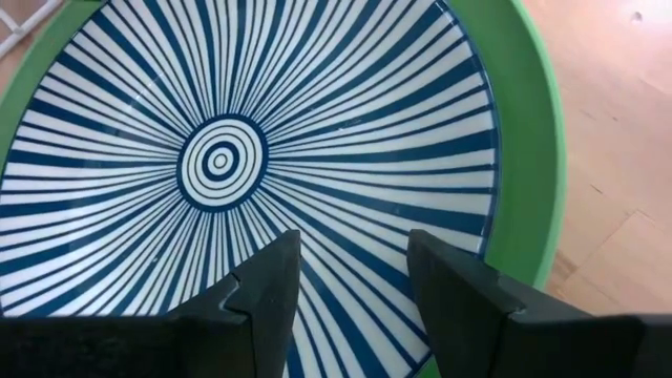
Determine the left-right offset of the blue-lined plate @ x=222, y=158 from the fingertips.
[A] right by 61 millimetres
[B] left by 61 millimetres
-> B
how far is the blue-lined plate @ x=222, y=158 in front of gripper along the direction its pointing
[A] 20 millimetres
[B] 86 millimetres
[C] 32 millimetres
[D] 53 millimetres
-> D
vertical gripper-frame offset to the blue-lined plate @ x=222, y=158, in millimetres?
-> up by 14 millimetres
